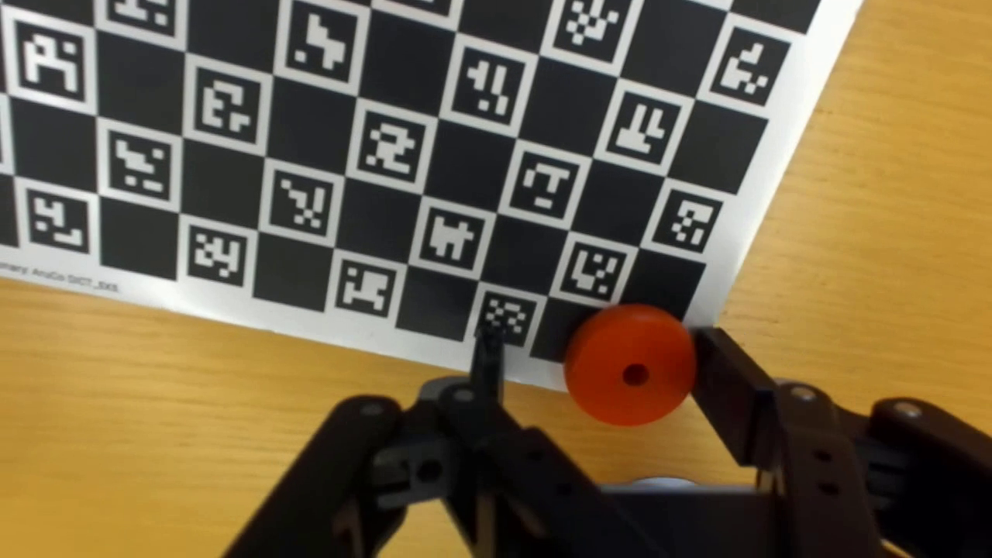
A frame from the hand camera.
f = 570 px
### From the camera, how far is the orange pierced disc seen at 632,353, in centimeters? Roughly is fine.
16

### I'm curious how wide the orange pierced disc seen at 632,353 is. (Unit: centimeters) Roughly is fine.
4

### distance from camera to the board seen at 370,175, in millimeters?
146

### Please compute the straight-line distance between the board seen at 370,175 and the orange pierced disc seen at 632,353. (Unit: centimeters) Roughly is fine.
9

